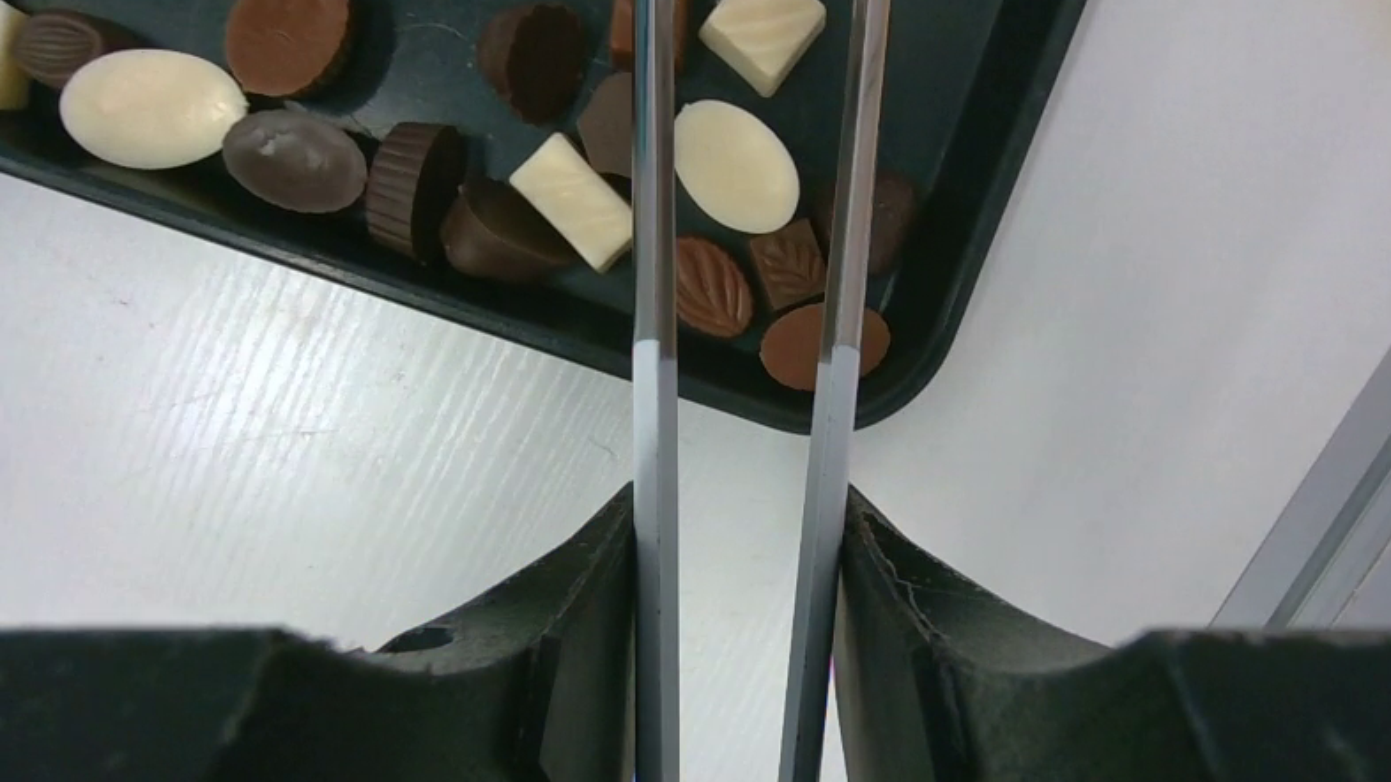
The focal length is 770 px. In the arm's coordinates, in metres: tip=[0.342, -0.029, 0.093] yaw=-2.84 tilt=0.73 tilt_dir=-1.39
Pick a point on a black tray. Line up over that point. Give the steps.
Black tray: pixel (983, 32)
Where the gripper would land: (712, 418)
Gap right in the image ≈ 0.078 m
Gap up in the image ≈ 0.112 m
Image right, in the arm's axes = (cos(yaw), sin(yaw)) = (cos(-2.84), sin(-2.84)) = (-0.955, -0.297)
Image up, in the arm's axes = (-sin(yaw), cos(yaw)) = (0.297, -0.955)
Move = gap right × image right + gap up × image up = 0.078 × (-0.955, -0.297) + 0.112 × (0.297, -0.955) = (-0.041, -0.130) m
Goal = tip + move = (0.342, -0.029) + (-0.041, -0.130) = (0.301, -0.159) m
Length of the move = √((-0.041)² + (-0.130)²) = 0.136 m
Already lined up (within 0.02 m)? 0.136 ≥ 0.02, so no
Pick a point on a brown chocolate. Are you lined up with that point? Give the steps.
Brown chocolate: pixel (289, 25)
Where the gripper would land: (712, 418)
Gap right in the image ≈ -0.105 m
Gap up in the image ≈ 0.104 m
Image right, in the arm's axes = (cos(yaw), sin(yaw)) = (cos(-2.84), sin(-2.84)) = (-0.955, -0.297)
Image up, in the arm's axes = (-sin(yaw), cos(yaw)) = (0.297, -0.955)
Move = gap right × image right + gap up × image up = -0.105 × (-0.955, -0.297) + 0.104 × (0.297, -0.955) = (0.131, -0.068) m
Goal = tip + move = (0.342, -0.029) + (0.131, -0.068) = (0.473, -0.097) m
Length of the move = √(0.131² + (-0.068)²) = 0.148 m
Lined up (within 0.02 m)? 0.148 ≥ 0.02, so no
